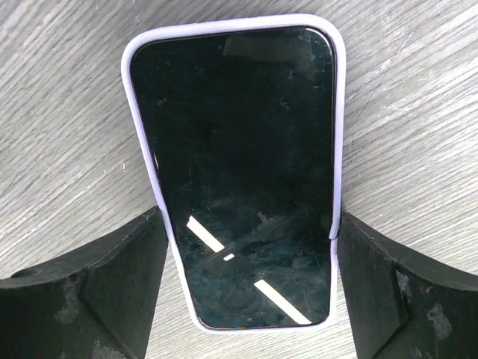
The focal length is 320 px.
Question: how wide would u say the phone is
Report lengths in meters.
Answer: It measures about 0.078 m.

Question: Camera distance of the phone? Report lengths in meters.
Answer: Close to 0.114 m.

